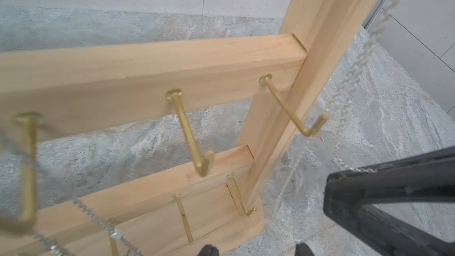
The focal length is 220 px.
What's the hand-relative offset to the brass hook seen at (x=267, y=79)?
right: 4 mm; up: 60 mm; forward: 33 mm

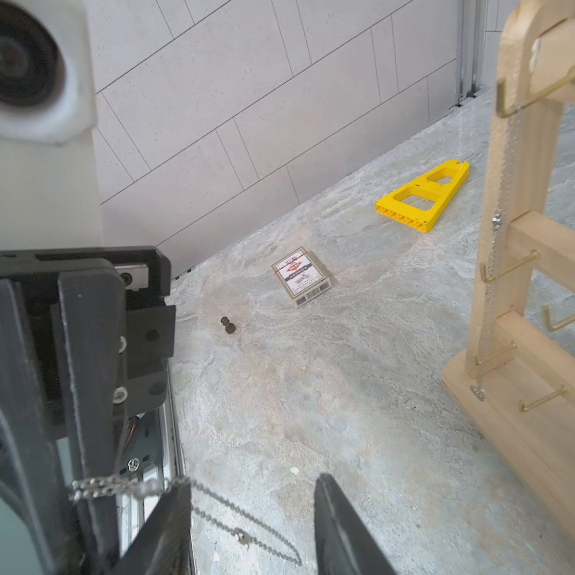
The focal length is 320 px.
What's the hand-relative offset to the brass hook seen at (x=573, y=77)?
right: 122 mm; up: 105 mm; forward: 85 mm

